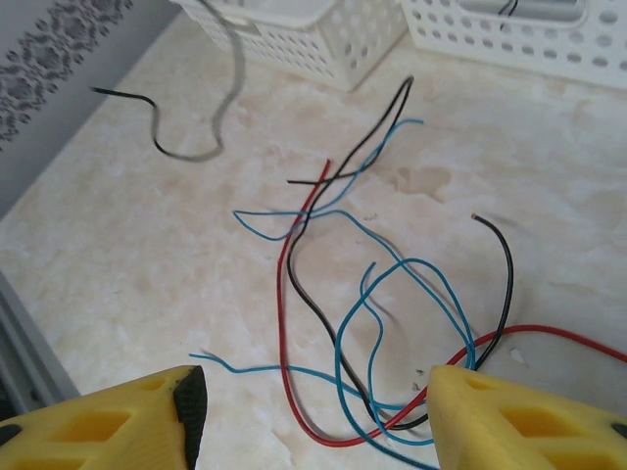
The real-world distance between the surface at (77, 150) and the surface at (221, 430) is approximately 45.8 cm.
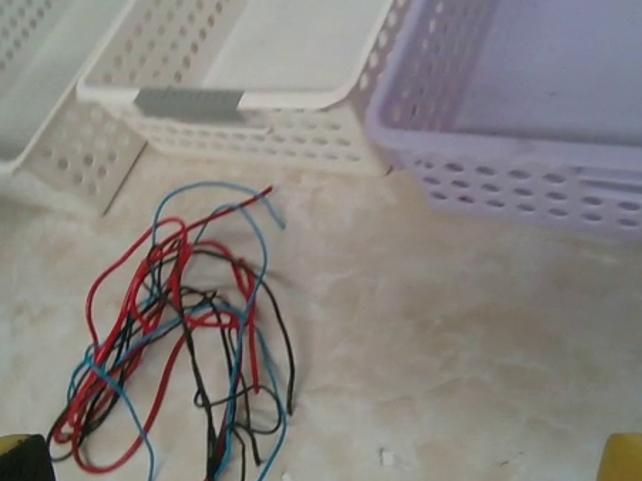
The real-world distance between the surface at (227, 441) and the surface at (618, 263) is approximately 21.2 cm.
